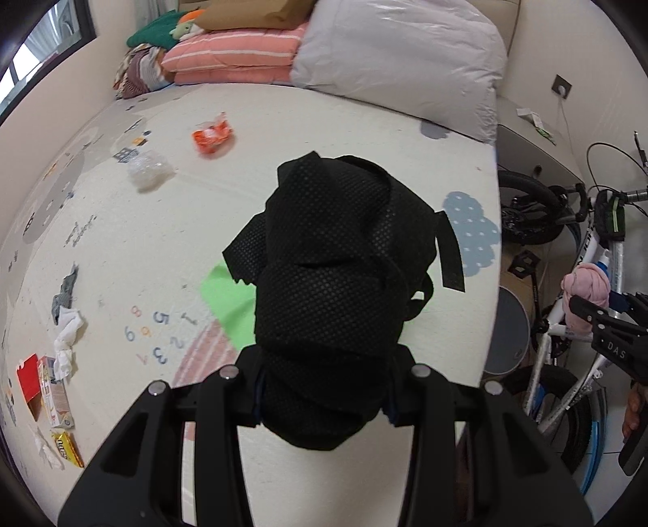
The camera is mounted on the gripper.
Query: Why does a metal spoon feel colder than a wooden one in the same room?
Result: Metal conducts heat away from your hand faster than wood does.
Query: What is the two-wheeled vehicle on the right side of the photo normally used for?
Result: It is normally used for riding from place to place by pedalling.
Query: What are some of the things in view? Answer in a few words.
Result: Black mesh fabric item, pillows, crumpled wrappers, bicycle, bin
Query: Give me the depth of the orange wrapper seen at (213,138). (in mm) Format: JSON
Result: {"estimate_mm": 370}
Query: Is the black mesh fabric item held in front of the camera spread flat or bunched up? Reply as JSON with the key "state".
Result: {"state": "bunched up"}
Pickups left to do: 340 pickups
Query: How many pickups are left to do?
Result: There are 340 pickups left to do.
